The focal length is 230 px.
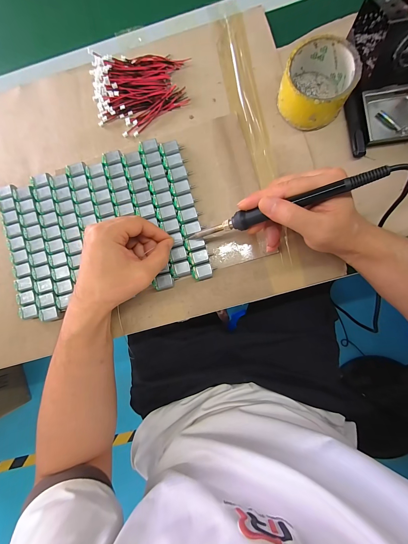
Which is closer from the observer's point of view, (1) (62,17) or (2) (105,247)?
(2) (105,247)

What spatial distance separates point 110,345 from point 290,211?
267mm

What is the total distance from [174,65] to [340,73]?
226 mm

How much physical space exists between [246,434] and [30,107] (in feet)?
1.89

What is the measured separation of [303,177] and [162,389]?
0.42 metres

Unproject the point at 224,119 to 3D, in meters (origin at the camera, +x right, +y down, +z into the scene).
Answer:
(0.029, -0.214, 0.328)

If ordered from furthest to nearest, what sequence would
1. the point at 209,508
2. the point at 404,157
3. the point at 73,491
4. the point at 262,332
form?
the point at 262,332 > the point at 404,157 > the point at 73,491 > the point at 209,508

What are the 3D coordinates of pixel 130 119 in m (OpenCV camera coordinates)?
(-0.107, -0.221, 0.338)

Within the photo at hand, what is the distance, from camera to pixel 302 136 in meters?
0.32

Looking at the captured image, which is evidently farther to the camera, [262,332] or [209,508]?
[262,332]

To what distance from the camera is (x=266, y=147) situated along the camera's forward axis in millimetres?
323

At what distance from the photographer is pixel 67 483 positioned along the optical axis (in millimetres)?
274

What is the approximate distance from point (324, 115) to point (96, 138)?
1.040 feet

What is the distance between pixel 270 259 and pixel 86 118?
0.34m

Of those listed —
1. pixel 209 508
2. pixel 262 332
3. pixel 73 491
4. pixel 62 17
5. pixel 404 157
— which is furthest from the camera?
pixel 62 17

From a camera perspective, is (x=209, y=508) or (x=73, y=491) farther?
(x=73, y=491)

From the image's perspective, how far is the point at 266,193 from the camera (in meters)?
0.24

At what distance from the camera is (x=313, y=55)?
11.83 inches

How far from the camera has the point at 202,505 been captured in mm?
232

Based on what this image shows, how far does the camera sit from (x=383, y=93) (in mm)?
302

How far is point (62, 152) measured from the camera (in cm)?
34.8

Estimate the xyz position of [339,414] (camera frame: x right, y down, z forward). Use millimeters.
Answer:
(235, 246, 404)

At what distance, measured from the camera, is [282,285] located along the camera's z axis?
31.2 cm
